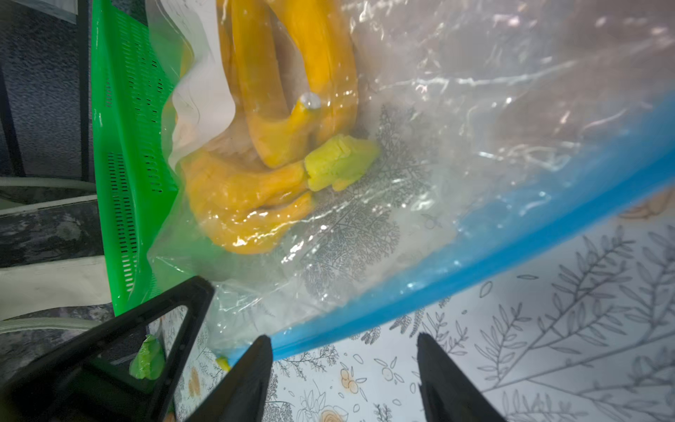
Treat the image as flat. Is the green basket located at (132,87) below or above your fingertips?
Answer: above
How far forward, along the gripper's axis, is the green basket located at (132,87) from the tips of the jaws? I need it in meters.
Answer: 0.207
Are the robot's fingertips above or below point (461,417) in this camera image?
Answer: above
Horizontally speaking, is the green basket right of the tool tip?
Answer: no
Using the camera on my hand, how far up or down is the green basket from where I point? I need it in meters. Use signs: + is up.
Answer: +0.088
